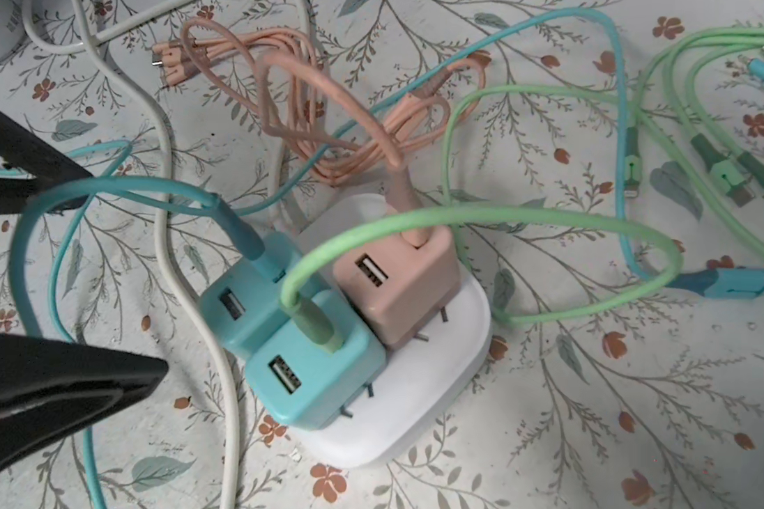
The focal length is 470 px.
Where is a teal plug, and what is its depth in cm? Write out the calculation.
Pixel: (305, 380)
Opposite edges: (266, 409), (365, 323)
Size in the image = √((365 - 266)² + (409 - 323)²) = 131 px
True size ≈ 4.0 cm
Depth = focal length · true size / size in the image = 470 · 4.0 / 131 = 14.4 cm
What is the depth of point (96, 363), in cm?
11.4
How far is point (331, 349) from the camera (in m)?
0.145
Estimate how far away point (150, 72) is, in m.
0.323
